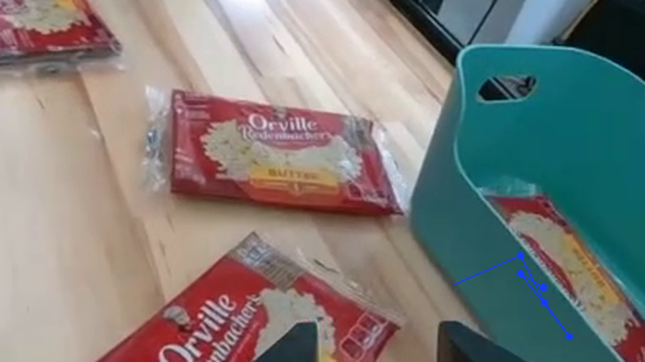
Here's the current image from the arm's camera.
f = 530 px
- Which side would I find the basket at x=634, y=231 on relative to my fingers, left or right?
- Right.
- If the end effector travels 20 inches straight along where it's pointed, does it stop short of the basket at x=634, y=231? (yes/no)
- No.
